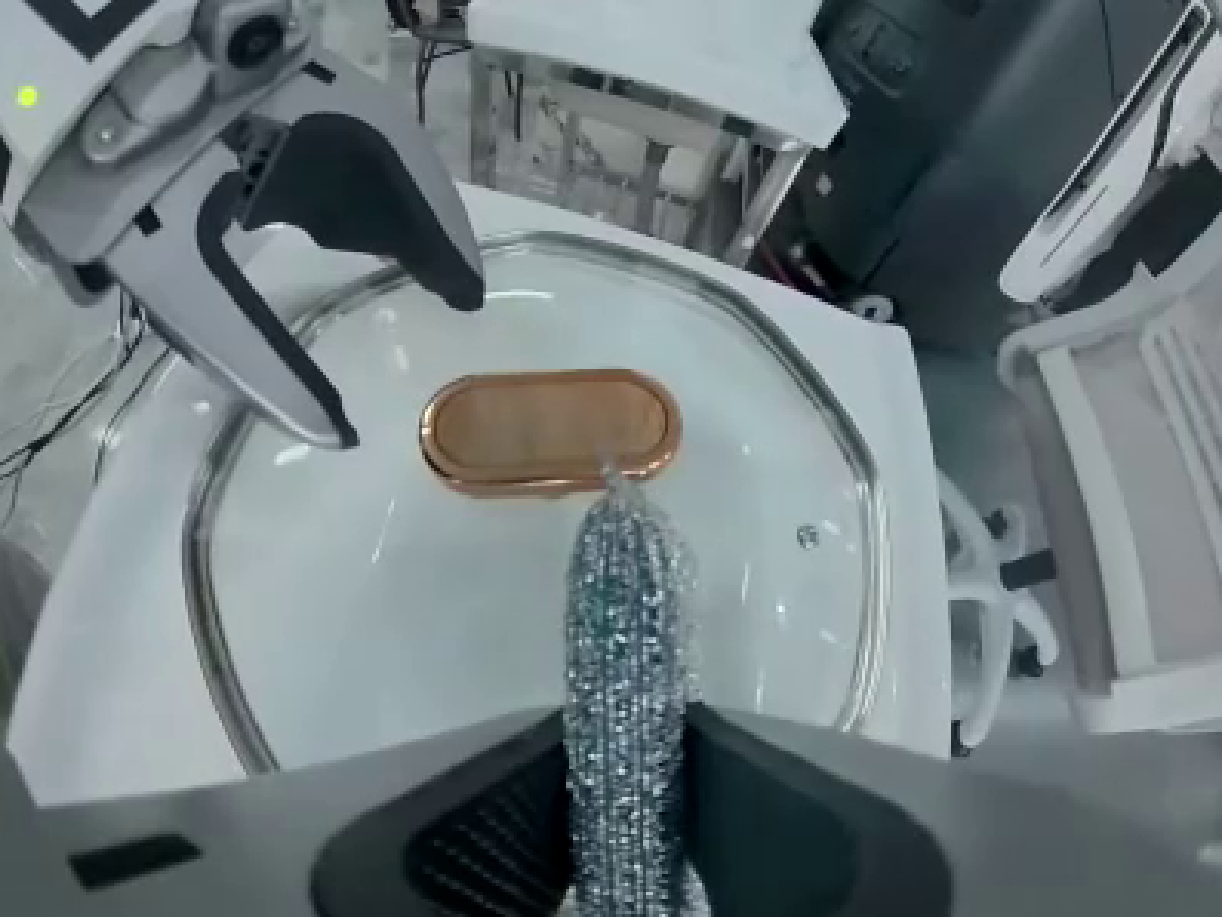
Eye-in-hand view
Tell me how long the object at (549, 429) is, end to end. Use a full sentence.
The actual length of the object at (549, 429) is close to 7.5 cm.
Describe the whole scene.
A gripper holds a sparkly silver item above a white table with a rounded, metal-rimmed surface, where a copper-coloured oval object lies. Another grey and black gripper reaches in from the upper left. A pale chair stands to the right, and another table is in the background.
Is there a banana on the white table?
No, there is no banana on the table.
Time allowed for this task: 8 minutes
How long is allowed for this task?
8 minutes
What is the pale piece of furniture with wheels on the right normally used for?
It is a chair, normally used for sitting on.
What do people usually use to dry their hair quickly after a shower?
A hair dryer
